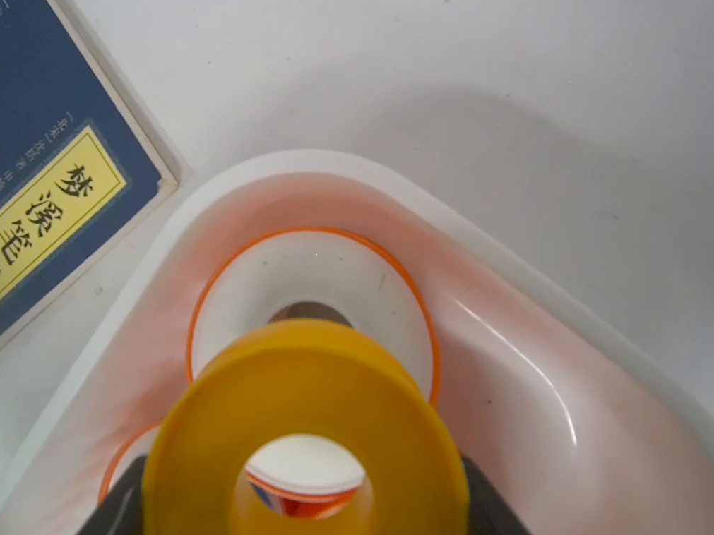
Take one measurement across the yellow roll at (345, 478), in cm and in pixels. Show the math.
Actual size ≈ 5.5 cm
Edges: (144, 478), (464, 478)
Apparent size = 464 - 144 = 320 px
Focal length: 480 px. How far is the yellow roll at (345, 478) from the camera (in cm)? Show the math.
Depth = focal length * actual size / apparent size = 480 * 5.5 / 320 = 8.2 cm
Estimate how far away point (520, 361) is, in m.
0.167
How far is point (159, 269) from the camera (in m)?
0.132
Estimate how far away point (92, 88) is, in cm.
20.2
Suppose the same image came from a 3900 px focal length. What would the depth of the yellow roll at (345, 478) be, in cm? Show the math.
Depth = focal length * actual size / apparent size = 3900 * 5.5 / 320 = 67.0 cm
